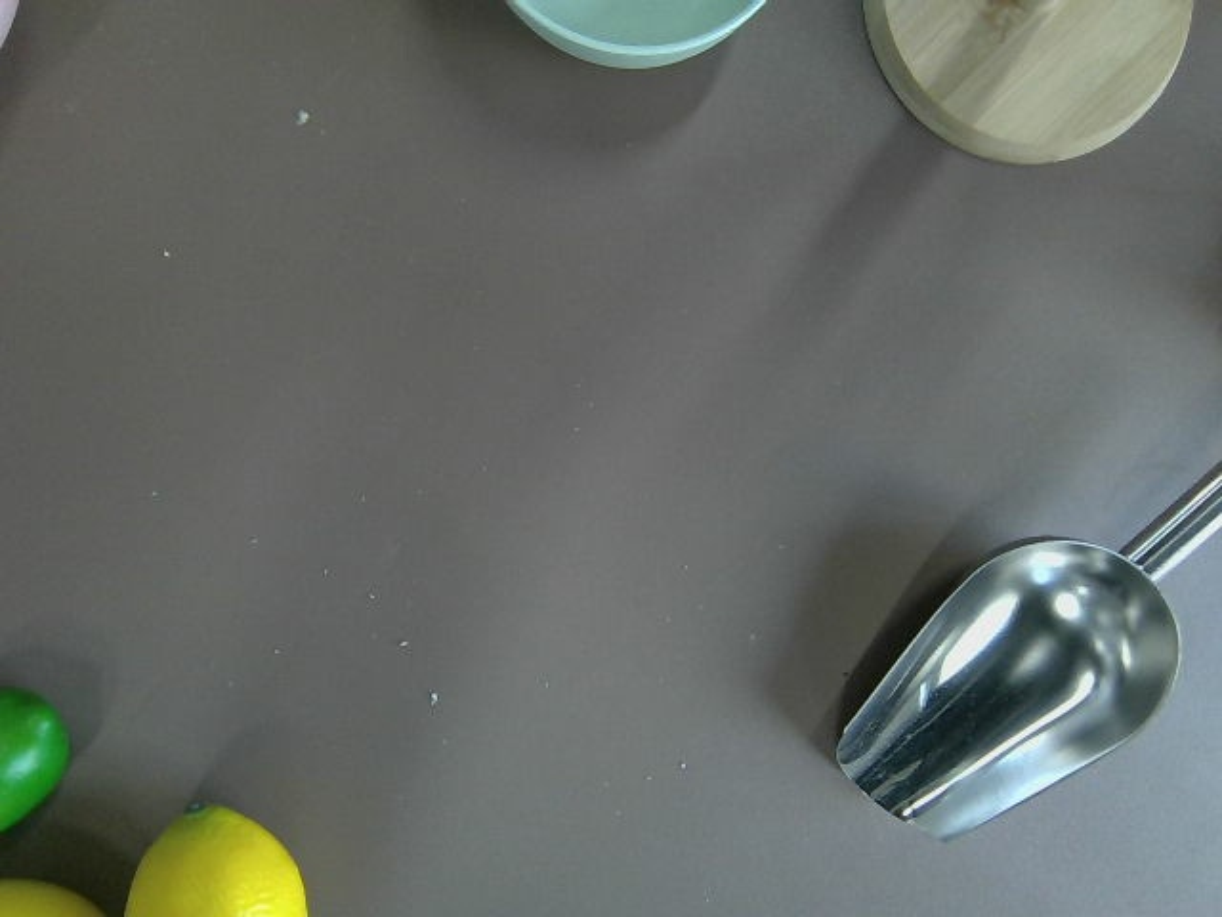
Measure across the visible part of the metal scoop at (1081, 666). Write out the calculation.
Actual size ≈ 9.5 cm
Edges: (980, 565), (1140, 725)
Size in the image = √((1140 − 980)² + (725 − 565)²) = 226 px
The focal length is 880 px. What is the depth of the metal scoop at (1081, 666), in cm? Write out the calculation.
Distance = focal length × actual size ÷ size in the image = 880 × 9.5 ÷ 226 = 37.0 cm
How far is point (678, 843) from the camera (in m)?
0.39
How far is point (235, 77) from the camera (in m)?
0.38
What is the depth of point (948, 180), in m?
0.40
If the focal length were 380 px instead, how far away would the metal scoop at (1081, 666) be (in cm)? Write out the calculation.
Distance = focal length × actual size ÷ size in the image = 380 × 9.5 ÷ 226 = 16.0 cm
